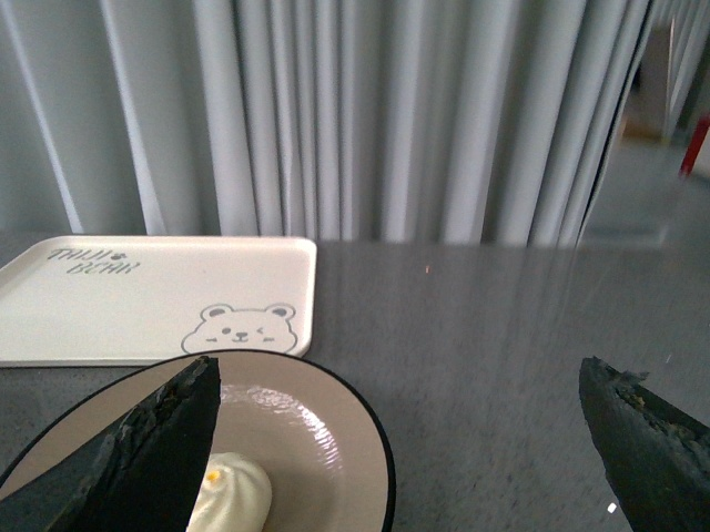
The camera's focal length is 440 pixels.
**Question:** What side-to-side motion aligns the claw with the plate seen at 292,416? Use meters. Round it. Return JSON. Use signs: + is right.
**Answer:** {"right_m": -0.05}

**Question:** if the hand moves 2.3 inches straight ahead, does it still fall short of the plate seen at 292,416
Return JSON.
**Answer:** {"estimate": true}

